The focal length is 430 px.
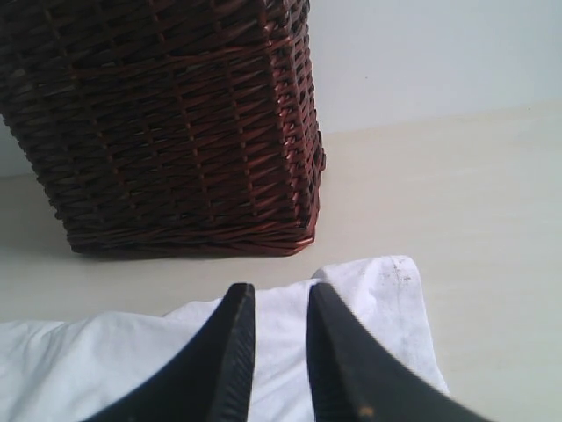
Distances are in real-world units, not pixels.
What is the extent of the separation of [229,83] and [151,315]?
0.695 ft

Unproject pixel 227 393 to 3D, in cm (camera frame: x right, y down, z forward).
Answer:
(-0.8, 3.2, 7.0)

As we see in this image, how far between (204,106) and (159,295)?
179 mm

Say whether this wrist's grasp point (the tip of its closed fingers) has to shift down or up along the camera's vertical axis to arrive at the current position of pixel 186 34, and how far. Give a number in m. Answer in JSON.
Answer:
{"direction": "up", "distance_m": 0.154}

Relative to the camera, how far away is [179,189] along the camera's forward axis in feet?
1.346

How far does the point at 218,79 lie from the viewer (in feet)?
1.140

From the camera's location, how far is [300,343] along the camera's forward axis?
325mm

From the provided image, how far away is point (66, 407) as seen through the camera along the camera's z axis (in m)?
0.302

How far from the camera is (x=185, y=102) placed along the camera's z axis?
14.15 inches

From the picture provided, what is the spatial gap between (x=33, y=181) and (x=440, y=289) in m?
0.607

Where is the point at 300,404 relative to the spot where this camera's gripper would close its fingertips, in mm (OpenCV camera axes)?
(12, 106, 168)

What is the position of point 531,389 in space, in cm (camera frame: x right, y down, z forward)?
(15.9, 12.3, 27.5)

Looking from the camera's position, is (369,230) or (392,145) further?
(392,145)

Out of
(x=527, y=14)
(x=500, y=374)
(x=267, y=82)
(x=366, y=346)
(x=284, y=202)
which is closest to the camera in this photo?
(x=366, y=346)

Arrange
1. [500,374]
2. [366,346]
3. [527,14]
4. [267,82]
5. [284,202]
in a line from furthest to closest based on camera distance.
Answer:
[527,14], [284,202], [267,82], [500,374], [366,346]

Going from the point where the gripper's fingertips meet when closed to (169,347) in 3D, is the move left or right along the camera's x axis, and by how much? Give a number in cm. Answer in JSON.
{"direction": "left", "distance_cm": 8.6}

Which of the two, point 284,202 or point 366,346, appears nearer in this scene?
point 366,346

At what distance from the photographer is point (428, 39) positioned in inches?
22.82

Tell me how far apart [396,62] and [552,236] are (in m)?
0.313

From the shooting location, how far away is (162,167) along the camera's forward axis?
39.9 cm

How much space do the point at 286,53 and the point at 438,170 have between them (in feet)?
0.868

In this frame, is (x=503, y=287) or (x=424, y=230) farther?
(x=424, y=230)

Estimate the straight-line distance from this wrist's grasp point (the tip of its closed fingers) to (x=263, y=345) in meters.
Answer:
0.220

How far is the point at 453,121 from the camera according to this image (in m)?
0.618

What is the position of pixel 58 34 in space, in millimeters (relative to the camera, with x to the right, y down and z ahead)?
(-174, -125, 343)

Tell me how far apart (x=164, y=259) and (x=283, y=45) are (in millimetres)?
250

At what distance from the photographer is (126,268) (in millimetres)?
449
